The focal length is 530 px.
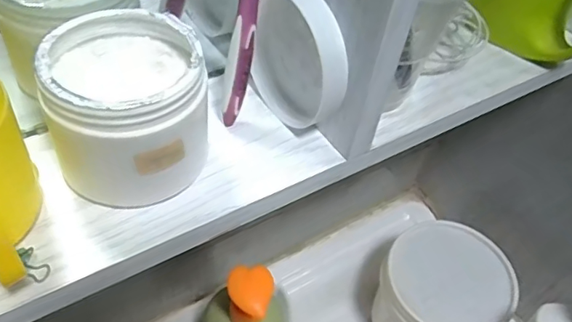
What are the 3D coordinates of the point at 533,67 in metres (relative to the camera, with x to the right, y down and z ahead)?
(0.173, -0.066, 0.387)

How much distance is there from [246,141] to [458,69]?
16.3 centimetres

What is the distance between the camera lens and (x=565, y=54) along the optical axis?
374mm

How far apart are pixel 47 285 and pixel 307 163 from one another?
0.147 m

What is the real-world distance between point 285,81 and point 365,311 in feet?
1.262

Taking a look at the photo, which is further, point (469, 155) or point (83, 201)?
point (469, 155)

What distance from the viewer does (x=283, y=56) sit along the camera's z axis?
319mm

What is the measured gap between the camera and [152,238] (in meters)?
0.261

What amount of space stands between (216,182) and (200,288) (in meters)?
0.304

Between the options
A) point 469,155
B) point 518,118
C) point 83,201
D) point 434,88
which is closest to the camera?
point 83,201

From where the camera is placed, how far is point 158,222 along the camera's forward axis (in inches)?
10.51

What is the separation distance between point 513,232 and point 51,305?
0.497 m

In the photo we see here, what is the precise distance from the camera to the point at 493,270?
0.547m

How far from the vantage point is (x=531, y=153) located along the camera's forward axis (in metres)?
0.536

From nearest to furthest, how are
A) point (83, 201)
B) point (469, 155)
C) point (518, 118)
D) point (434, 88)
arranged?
point (83, 201), point (434, 88), point (518, 118), point (469, 155)

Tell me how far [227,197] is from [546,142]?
14.42 inches

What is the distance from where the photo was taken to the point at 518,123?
53.5cm

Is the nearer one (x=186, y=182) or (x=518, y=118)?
(x=186, y=182)

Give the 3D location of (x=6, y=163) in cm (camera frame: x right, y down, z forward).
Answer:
(-12.1, 0.1, 22.6)

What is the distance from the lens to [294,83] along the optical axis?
1.050ft

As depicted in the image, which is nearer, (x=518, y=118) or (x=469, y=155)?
(x=518, y=118)

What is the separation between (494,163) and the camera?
57.7 centimetres

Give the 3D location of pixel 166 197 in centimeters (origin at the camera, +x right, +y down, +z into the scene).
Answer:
(-6.3, 1.9, 27.6)
